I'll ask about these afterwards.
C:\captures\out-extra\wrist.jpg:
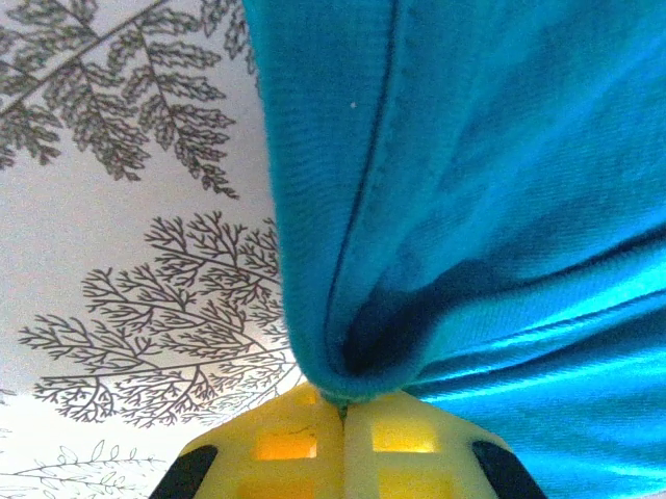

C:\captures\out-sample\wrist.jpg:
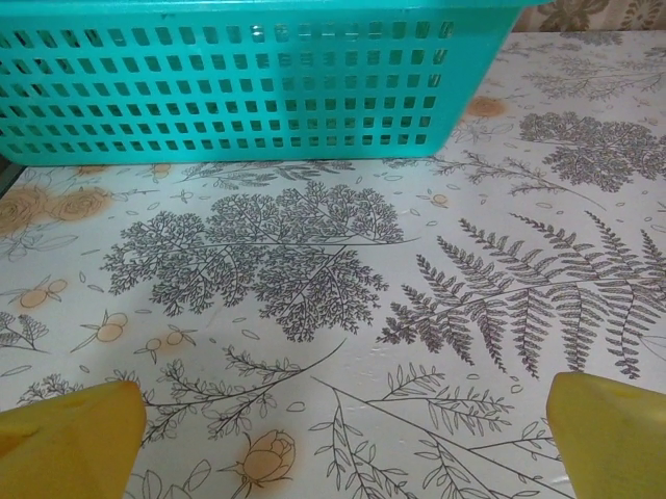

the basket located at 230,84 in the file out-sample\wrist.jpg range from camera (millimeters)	208
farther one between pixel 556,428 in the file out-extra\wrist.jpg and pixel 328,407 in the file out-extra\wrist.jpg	pixel 556,428 in the file out-extra\wrist.jpg
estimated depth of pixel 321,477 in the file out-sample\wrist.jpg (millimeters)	140
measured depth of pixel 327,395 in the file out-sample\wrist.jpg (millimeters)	159
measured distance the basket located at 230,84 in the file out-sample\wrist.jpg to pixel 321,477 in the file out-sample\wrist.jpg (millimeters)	185
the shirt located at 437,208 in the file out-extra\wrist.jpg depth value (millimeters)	72
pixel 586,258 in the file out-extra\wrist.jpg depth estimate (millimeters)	82
